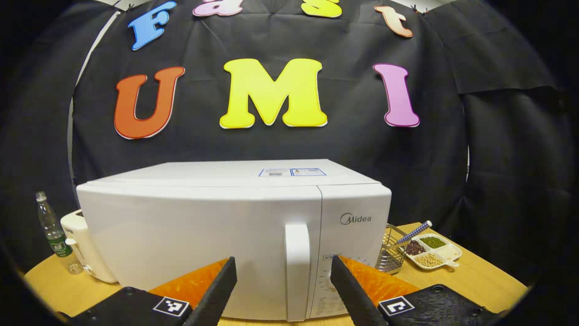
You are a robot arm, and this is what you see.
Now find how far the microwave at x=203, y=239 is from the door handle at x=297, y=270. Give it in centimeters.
Somewhere around 9.3 cm.

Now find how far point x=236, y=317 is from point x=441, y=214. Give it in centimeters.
Somewhere around 86.9 cm.

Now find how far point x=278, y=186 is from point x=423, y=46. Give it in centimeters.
Somewhere around 96.4 cm.

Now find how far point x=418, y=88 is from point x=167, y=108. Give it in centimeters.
Somewhere around 93.9 cm.

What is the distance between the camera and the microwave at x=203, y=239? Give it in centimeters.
The depth is 16.0 cm.

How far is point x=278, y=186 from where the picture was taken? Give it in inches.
Estimated at 6.9 in.

